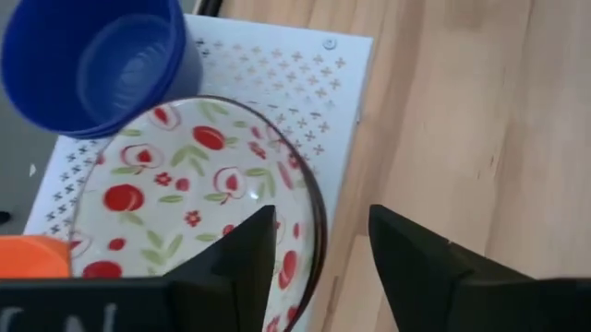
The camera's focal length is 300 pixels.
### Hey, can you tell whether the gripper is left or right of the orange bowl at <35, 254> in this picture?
right

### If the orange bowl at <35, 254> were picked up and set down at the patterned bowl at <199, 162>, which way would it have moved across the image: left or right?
right

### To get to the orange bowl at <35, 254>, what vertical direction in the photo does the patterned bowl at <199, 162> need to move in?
down

